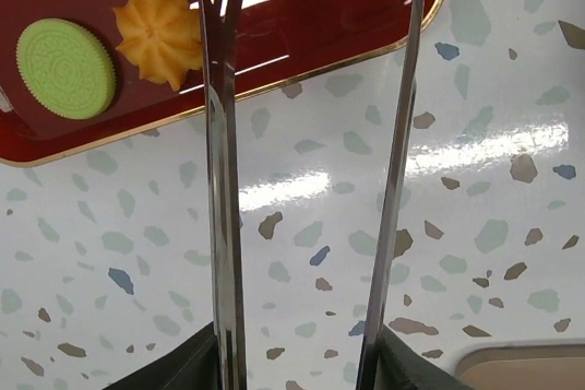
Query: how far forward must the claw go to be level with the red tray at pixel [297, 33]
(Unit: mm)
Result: 120
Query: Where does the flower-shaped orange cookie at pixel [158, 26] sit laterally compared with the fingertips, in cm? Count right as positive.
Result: -6.1
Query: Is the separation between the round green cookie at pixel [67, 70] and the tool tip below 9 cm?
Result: No
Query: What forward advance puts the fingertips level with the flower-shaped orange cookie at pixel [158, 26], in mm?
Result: 114
